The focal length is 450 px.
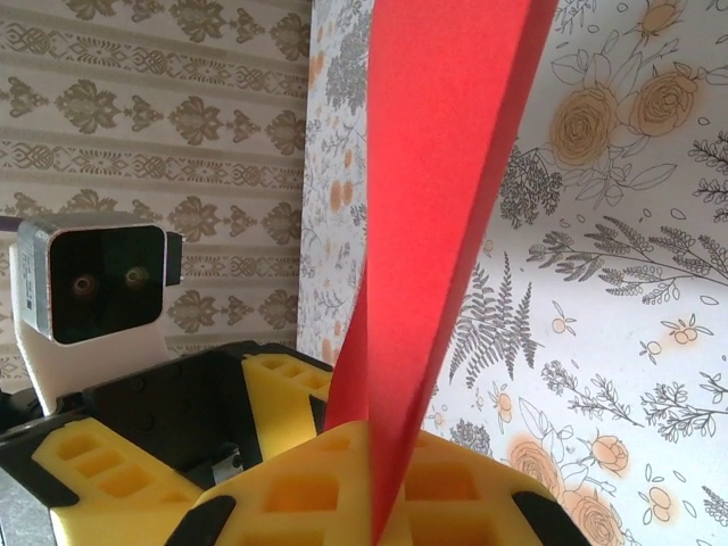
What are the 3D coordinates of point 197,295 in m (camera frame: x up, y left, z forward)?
(-0.035, 0.261, 0.680)

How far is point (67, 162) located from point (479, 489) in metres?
0.691

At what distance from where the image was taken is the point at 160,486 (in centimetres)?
11.3

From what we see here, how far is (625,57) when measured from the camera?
20.4 centimetres

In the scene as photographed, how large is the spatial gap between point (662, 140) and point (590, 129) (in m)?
0.039

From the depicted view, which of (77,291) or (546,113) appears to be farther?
(546,113)

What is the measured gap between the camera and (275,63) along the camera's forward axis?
26.38 inches

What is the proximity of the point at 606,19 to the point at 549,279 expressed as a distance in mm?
131

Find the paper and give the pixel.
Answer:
[444, 171]

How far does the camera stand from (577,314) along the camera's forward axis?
0.228 meters

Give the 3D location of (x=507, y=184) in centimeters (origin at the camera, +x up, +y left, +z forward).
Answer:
(5.4, -8.7, 27.5)

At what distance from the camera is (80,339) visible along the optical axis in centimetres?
15.5

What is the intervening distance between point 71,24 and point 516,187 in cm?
61.8

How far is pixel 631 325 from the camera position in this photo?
0.201m

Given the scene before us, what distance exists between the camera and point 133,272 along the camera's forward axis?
166mm

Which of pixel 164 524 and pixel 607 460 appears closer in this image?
pixel 164 524

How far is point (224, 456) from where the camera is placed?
7.86 inches

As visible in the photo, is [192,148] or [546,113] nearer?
[546,113]
